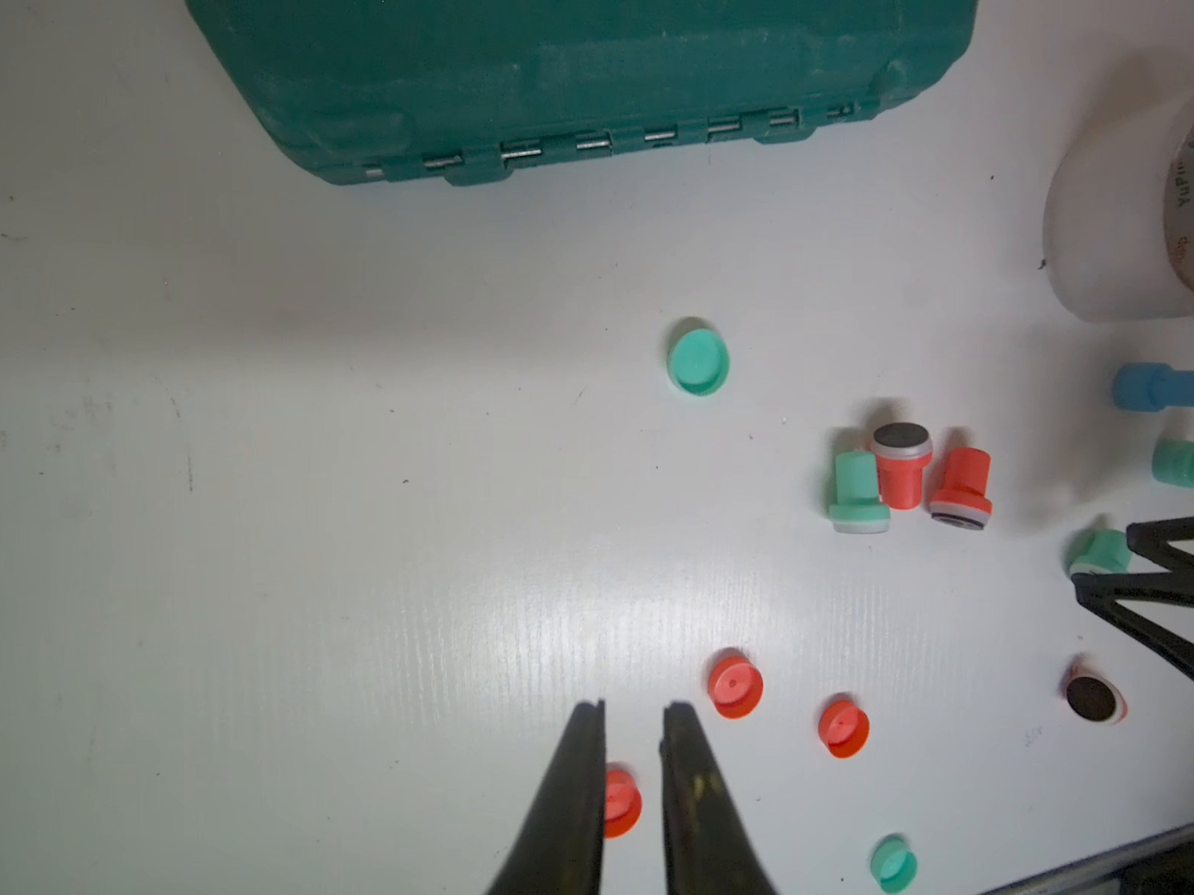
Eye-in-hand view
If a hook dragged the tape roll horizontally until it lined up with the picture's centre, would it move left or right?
Left.
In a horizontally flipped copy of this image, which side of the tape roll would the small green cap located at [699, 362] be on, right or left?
Right.
